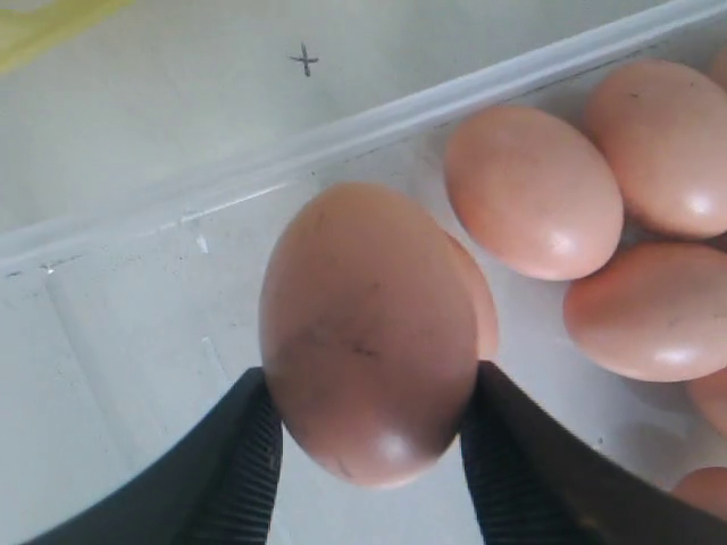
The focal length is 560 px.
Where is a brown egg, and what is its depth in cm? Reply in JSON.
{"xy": [369, 326], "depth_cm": 9.9}
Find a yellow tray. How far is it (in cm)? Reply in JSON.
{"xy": [31, 33], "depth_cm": 16.5}
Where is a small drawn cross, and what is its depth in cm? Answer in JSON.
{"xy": [303, 57], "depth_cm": 18.3}
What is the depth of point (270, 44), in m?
0.18
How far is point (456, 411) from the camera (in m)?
0.10
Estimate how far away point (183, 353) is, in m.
0.18
